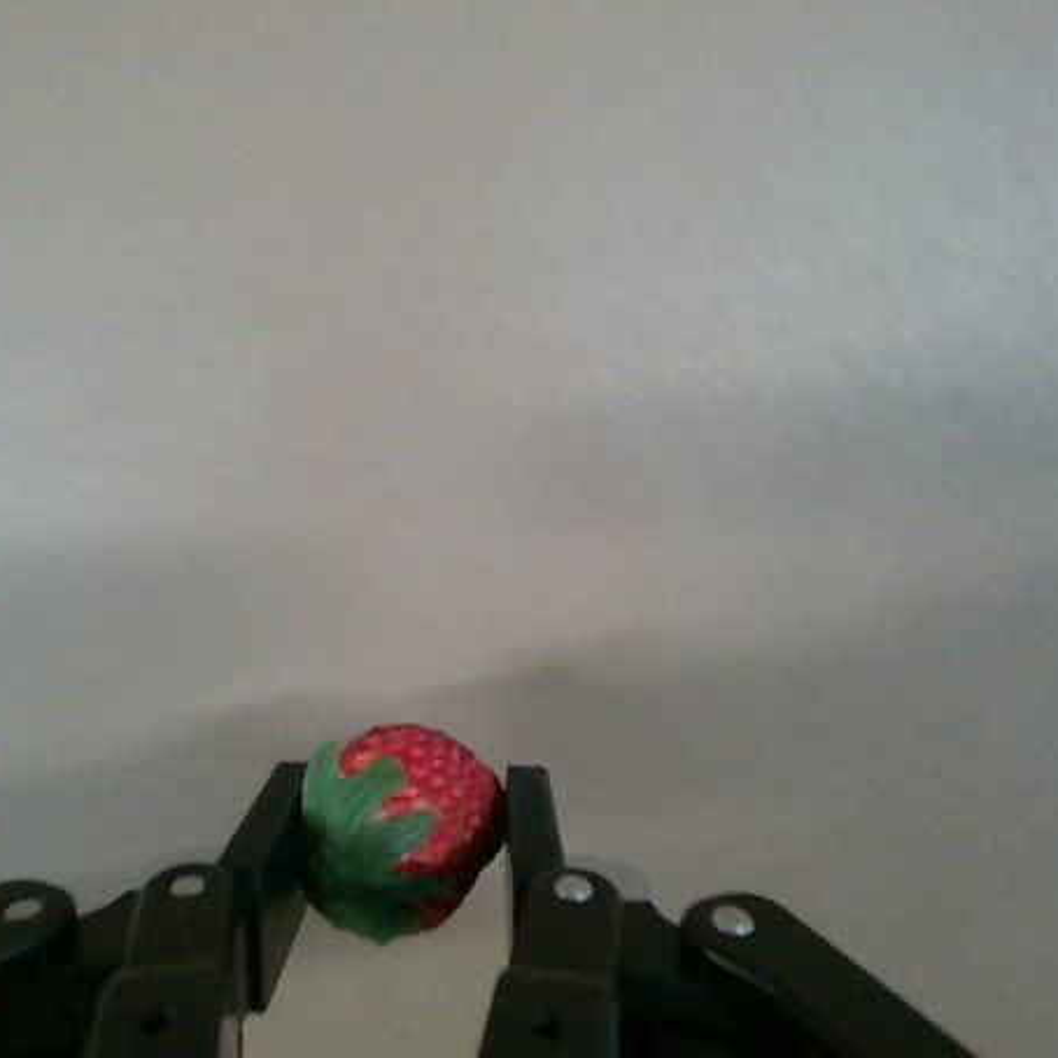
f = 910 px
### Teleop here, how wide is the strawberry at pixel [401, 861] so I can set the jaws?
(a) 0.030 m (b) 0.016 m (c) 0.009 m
(a)

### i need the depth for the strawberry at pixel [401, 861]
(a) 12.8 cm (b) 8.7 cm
(a)

